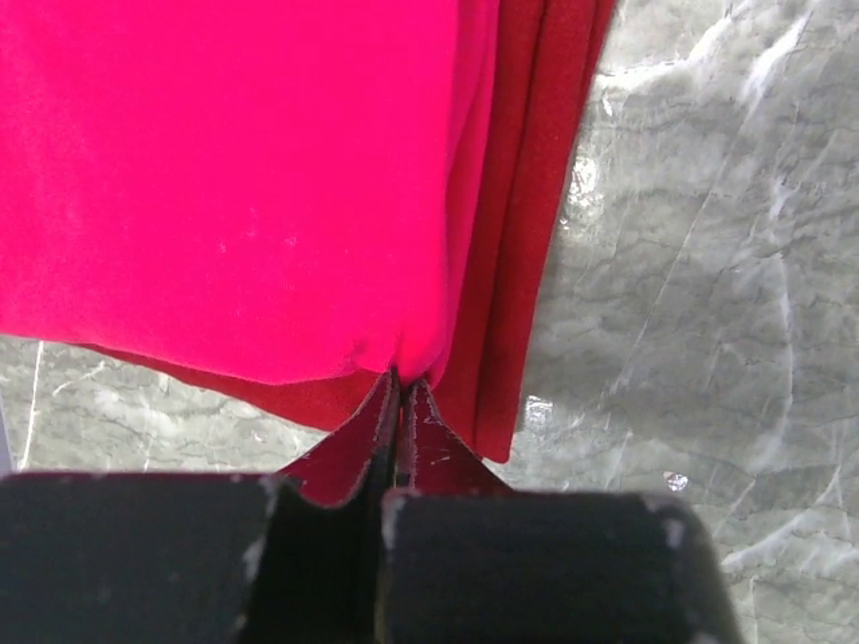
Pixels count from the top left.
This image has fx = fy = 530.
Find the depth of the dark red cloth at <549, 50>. It's about 14 centimeters away.
